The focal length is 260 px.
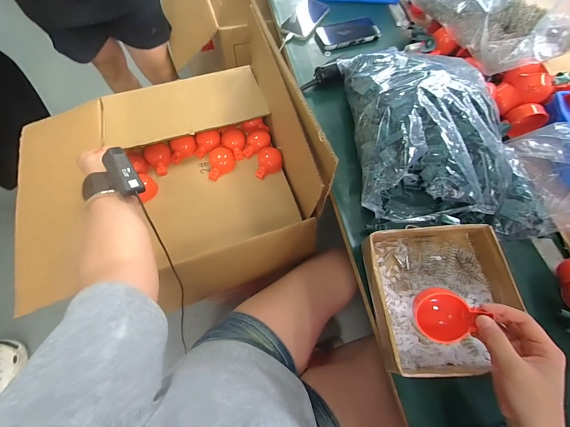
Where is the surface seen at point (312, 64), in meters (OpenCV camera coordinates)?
(0.066, -0.356, 0.611)

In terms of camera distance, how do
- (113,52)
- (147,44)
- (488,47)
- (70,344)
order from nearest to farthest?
1. (70,344)
2. (488,47)
3. (147,44)
4. (113,52)

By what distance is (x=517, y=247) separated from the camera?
16.59 inches

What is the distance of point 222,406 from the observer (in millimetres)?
233

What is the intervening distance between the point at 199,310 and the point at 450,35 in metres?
1.17

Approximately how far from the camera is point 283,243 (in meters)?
0.55

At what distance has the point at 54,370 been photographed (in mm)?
160

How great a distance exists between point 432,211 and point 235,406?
413 millimetres

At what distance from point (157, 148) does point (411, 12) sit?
0.77m

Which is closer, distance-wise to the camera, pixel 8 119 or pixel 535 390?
pixel 535 390

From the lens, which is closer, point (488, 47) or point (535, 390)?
point (535, 390)

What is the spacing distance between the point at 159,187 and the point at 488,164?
66.0 centimetres

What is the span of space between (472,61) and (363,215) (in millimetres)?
429

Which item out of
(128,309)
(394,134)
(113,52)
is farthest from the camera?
(113,52)

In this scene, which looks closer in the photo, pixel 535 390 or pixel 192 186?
pixel 535 390

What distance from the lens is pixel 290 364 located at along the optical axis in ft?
1.65

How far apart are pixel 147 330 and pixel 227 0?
1.25 meters

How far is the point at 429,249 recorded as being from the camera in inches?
15.62

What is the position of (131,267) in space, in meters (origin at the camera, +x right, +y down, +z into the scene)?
(-0.190, 0.066, 0.314)

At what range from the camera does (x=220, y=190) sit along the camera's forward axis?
0.62 m

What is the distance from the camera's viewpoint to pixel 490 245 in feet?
1.26

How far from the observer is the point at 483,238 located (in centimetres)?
39.5

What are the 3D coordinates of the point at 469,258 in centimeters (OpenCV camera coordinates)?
(28.5, 7.0, 39.4)
